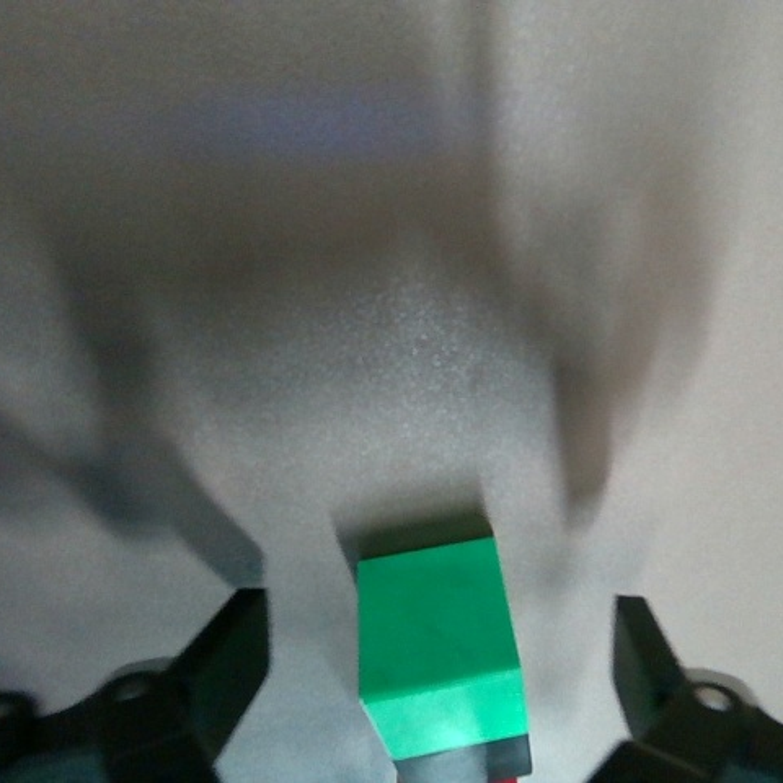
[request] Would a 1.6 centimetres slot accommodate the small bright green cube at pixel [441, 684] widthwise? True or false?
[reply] False
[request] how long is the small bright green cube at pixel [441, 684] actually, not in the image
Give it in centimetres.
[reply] 4.6
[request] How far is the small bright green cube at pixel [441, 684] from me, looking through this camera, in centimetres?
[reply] 12.8
